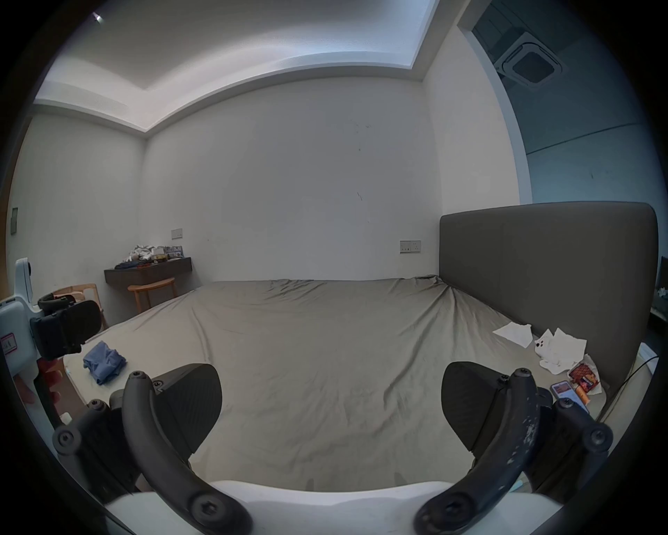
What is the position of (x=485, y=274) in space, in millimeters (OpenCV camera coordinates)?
(800, 36, 851)

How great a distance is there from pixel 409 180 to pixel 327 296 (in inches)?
43.18

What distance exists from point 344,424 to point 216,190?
1896 mm

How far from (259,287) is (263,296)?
23.1 centimetres

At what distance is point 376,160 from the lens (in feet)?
4.564

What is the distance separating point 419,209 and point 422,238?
0.762 ft

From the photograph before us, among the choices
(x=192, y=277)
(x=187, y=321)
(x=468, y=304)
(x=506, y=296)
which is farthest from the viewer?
(x=192, y=277)

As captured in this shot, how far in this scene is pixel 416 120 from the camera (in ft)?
4.254

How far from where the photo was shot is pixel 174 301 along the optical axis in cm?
106.2

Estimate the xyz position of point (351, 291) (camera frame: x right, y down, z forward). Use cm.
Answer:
(11.2, 15.0, 124.9)

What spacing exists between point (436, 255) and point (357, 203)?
0.770 meters

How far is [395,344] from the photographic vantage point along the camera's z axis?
0.624 metres

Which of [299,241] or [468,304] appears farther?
[299,241]

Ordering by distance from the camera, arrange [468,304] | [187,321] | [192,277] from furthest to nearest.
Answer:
[192,277], [468,304], [187,321]

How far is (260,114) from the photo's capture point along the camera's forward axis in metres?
1.359

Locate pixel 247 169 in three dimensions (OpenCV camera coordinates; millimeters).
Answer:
(-742, -843, 1453)

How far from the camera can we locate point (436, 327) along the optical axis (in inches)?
27.72

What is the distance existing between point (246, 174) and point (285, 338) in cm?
142.2

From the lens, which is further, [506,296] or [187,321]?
[187,321]

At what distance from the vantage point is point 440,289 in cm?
116.8

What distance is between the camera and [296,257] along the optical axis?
1.558 m

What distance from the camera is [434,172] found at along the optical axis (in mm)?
1371

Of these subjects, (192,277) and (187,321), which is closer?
(187,321)
